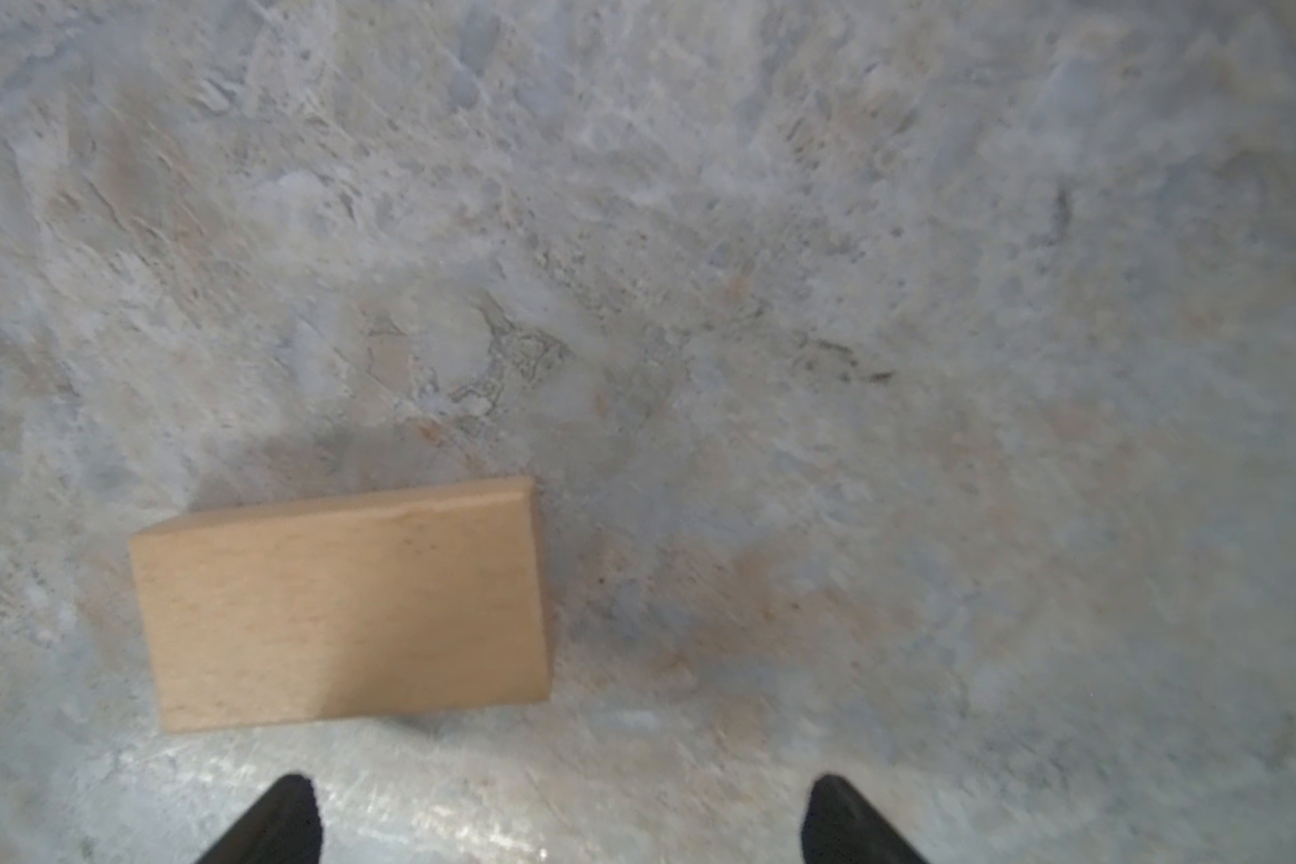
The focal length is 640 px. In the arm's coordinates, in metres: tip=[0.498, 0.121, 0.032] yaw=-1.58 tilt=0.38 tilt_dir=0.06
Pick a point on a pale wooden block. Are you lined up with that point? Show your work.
Pale wooden block: at (337, 606)
Spot straight below the gripper: (574, 753)
Offset right in the picture ≈ -0.034 m
Offset up in the picture ≈ 0.029 m
Picture right, in the arm's axes = (cos(yaw), sin(yaw)) = (cos(-1.58), sin(-1.58)) = (-0.009, -1.000)
Picture up, in the arm's axes = (-sin(yaw), cos(yaw)) = (1.000, -0.009)
Move = offset right × picture right + offset up × picture up = -0.034 × (-0.009, -1.000) + 0.029 × (1.000, -0.009) = (0.029, 0.034) m
Target = tip + move = (0.498, 0.121) + (0.029, 0.034) = (0.527, 0.155) m
Distance to move = √(0.029² + 0.034²) = 0.045 m
Lined up (within 0.02 m)? 0.045 ≥ 0.02, so no
